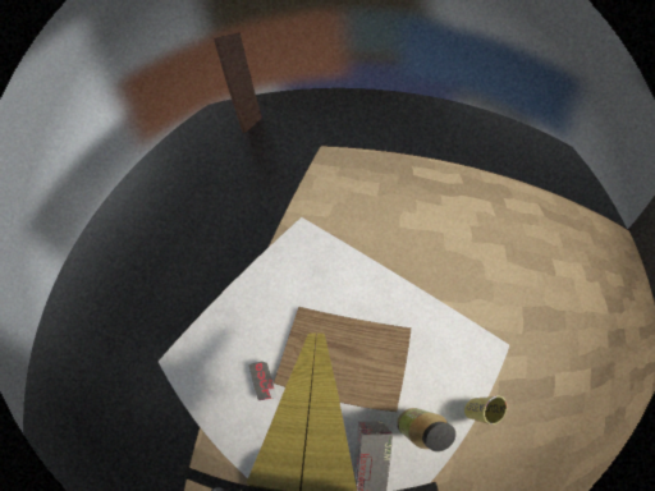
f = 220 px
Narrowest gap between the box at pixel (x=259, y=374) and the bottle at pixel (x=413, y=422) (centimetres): 17cm
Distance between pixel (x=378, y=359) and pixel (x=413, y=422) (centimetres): 10cm
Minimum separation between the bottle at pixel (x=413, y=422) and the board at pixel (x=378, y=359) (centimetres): 1cm
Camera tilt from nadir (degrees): 35°
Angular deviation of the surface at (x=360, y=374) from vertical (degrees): 90°
